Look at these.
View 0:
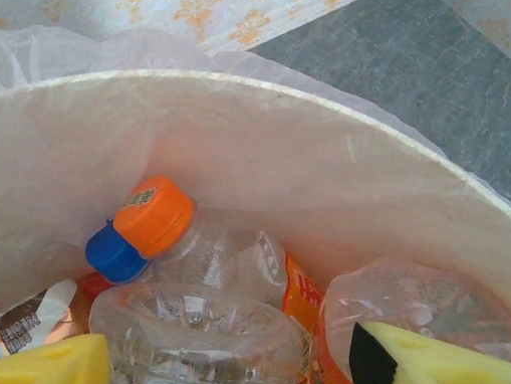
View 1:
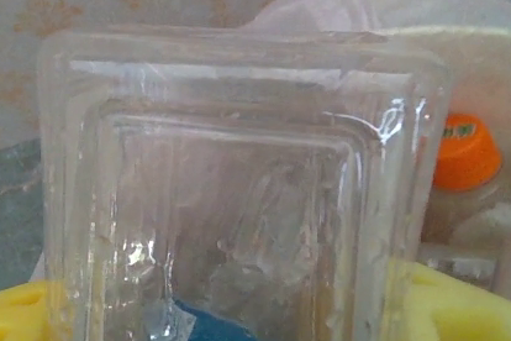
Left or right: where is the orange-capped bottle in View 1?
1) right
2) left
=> 1)
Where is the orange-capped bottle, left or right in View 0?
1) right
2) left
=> 2)
